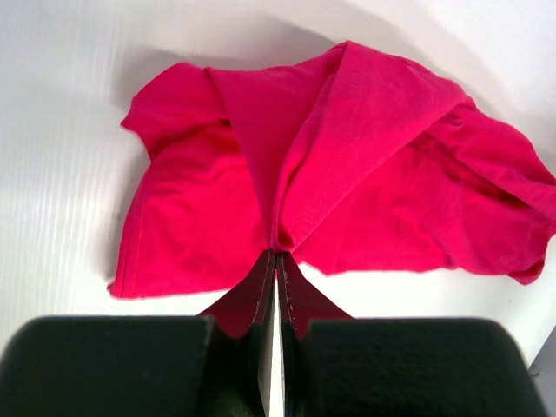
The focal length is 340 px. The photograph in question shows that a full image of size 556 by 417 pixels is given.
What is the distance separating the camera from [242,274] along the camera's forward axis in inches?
11.70

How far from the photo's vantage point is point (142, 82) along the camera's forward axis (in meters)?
0.232

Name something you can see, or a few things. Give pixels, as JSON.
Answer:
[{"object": "cloth", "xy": [347, 174]}]

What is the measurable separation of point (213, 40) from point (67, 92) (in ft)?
0.336

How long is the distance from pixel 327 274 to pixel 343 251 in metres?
0.031

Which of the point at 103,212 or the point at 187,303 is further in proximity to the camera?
the point at 187,303

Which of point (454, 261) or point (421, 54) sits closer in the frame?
point (421, 54)

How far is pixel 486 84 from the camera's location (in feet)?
1.150

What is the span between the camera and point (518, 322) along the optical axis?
2.023 feet

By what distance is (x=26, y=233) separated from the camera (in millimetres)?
242

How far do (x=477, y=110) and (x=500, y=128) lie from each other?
1.35 inches

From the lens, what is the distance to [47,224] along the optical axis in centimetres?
24.5

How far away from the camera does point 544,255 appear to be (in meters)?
0.477

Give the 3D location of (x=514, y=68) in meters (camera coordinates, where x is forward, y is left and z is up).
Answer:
(0.354, -0.247, 0.153)

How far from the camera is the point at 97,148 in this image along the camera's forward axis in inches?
9.35

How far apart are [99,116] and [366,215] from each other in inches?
9.95

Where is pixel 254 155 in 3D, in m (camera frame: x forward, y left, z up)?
(0.180, 0.013, 0.031)

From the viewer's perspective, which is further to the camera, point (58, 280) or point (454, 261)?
point (454, 261)
